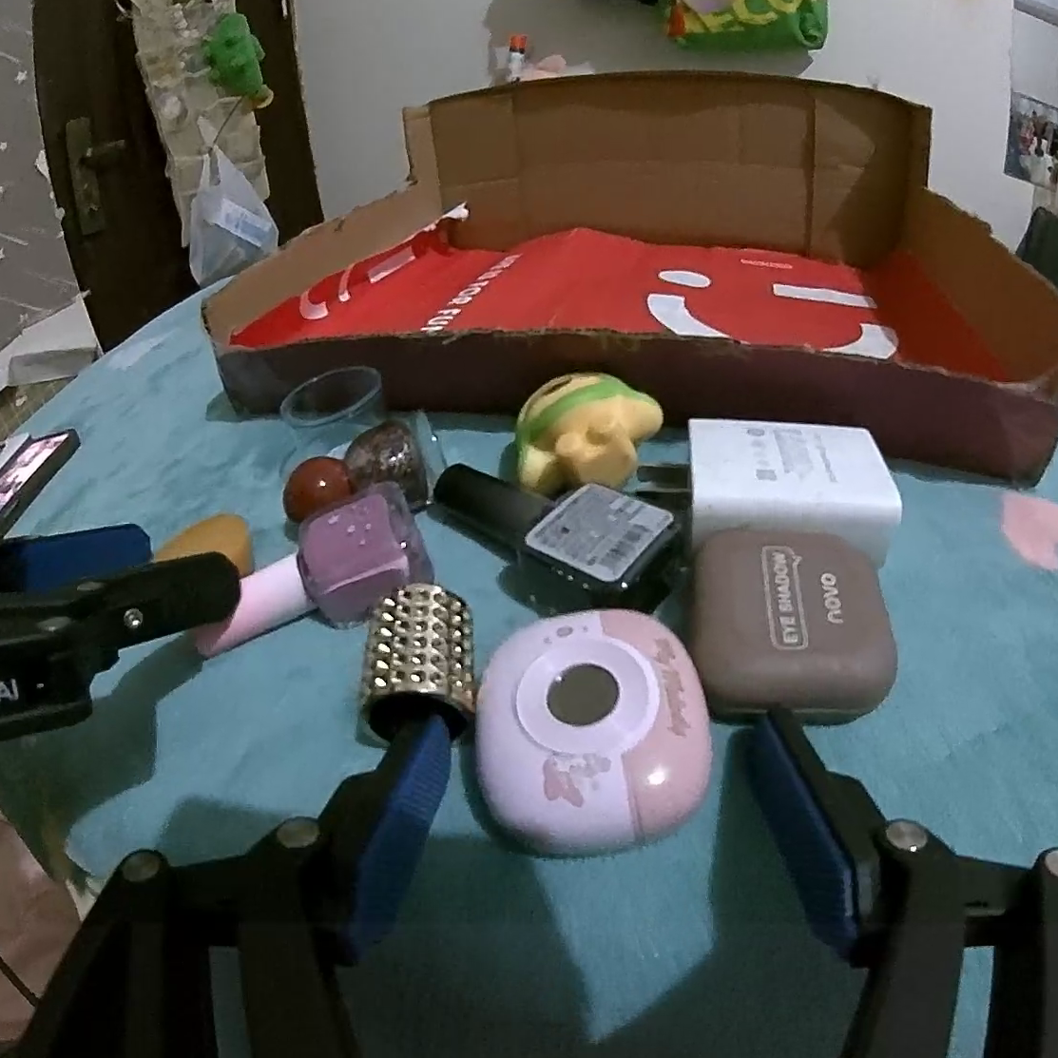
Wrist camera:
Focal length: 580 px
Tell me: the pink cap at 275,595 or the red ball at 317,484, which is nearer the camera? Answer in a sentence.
For the pink cap at 275,595 versus the red ball at 317,484, closer to the camera is the pink cap.
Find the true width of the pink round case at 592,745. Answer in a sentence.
The real-world width of the pink round case at 592,745 is close to 4 cm.
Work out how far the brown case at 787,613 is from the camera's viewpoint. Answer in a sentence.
The estimated depth of the brown case at 787,613 from the camera is 12 cm.
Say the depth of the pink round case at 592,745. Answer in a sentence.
Seen from the camera, the pink round case at 592,745 lies at a depth of 10 cm.
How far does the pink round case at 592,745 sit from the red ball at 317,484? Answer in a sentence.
The distance separating the red ball at 317,484 and the pink round case at 592,745 is roughly 13 cm.
